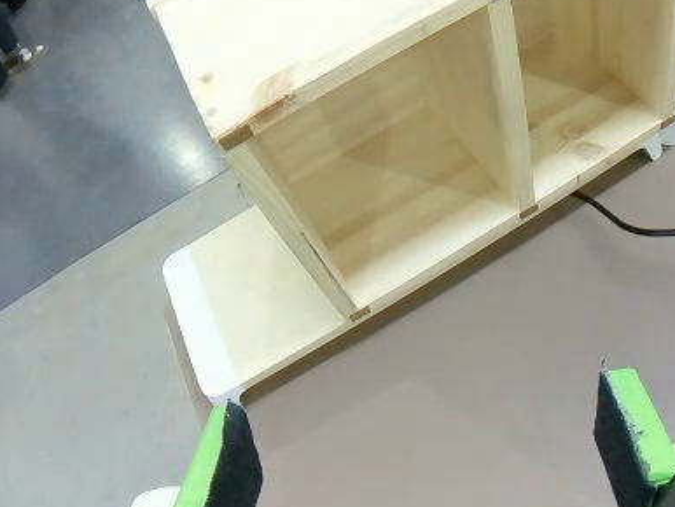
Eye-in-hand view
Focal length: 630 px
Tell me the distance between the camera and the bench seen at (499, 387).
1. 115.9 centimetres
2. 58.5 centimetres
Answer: 2
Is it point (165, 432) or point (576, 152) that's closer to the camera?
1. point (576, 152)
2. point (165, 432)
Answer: 1
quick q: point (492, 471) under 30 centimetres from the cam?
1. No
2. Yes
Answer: 1
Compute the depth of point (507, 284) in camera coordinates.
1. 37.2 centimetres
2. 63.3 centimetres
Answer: 2
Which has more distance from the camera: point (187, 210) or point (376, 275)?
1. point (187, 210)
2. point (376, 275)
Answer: 1
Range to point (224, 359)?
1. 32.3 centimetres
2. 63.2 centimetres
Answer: 2
